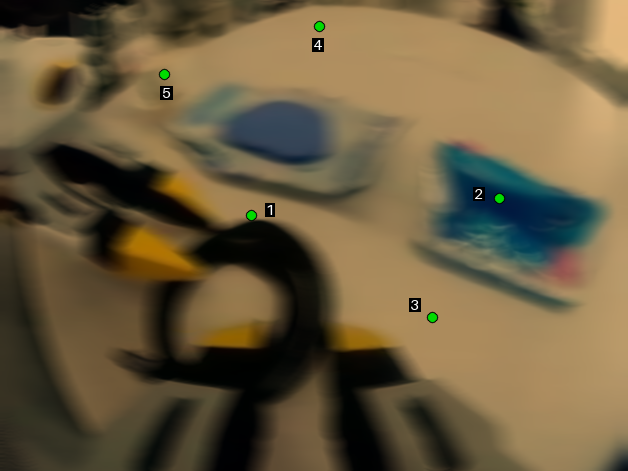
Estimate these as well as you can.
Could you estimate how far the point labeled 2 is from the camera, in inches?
5 in

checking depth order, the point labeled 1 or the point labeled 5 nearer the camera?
the point labeled 1

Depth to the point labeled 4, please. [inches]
20 in

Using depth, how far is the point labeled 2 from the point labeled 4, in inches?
25 in

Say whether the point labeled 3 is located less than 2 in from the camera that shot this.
no

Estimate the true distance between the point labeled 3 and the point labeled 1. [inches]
5 in

